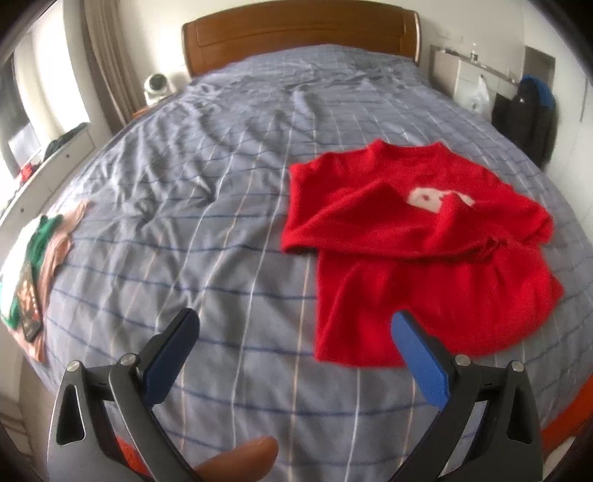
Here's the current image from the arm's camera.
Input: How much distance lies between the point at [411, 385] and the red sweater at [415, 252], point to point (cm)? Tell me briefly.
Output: The distance separating the point at [411, 385] and the red sweater at [415, 252] is roughly 12.1 cm.
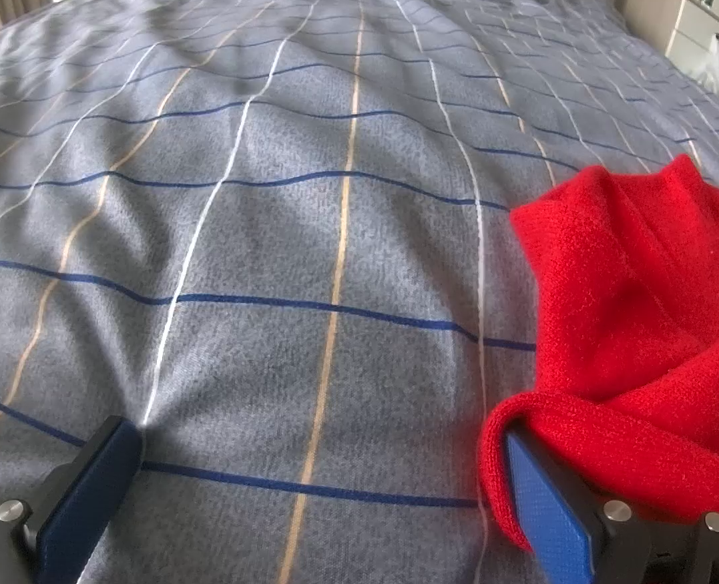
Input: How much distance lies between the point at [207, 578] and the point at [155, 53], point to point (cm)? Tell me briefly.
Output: The distance separating the point at [207, 578] and the point at [155, 53] is roughly 29.4 cm.
